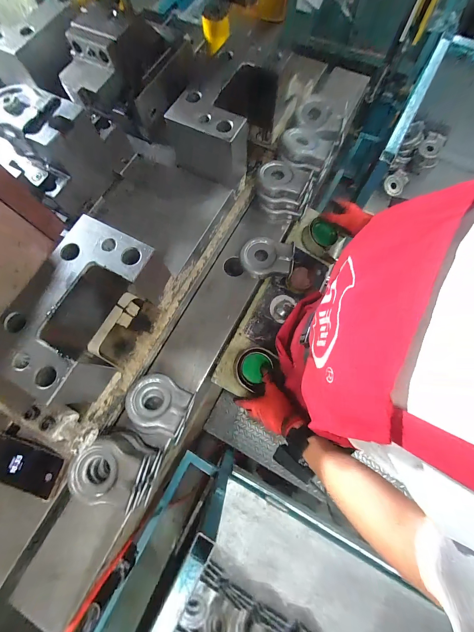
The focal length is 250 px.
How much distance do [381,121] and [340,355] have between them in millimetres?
1547

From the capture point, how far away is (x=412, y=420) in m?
0.173

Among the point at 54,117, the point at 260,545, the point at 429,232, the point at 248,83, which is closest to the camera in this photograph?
the point at 429,232

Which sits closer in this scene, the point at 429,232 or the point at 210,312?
the point at 429,232

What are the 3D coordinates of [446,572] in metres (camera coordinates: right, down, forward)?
(0.155, 0.189, 0.188)

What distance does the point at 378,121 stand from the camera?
4.095ft

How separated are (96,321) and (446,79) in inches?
50.30

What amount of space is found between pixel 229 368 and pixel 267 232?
1.109 ft

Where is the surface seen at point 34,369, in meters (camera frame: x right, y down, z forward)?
(-0.254, 0.067, 0.320)

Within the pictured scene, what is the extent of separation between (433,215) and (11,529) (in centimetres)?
78.6

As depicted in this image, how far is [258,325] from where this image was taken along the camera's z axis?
574 millimetres

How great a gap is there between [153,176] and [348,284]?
1.474 ft

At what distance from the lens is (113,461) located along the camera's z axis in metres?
0.427

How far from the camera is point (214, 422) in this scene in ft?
3.889

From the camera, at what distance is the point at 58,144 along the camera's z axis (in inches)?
16.09

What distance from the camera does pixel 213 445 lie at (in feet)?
4.214

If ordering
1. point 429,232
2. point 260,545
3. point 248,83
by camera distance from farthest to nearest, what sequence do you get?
point 260,545 > point 248,83 > point 429,232

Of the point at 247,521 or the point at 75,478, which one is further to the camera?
the point at 247,521

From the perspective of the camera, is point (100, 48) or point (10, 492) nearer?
point (100, 48)

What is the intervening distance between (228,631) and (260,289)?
2.998ft

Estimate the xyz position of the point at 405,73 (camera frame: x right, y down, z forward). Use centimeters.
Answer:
(67.2, -96.7, 101.6)

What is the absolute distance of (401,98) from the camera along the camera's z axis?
1.160 metres

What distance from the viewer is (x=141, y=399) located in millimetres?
482
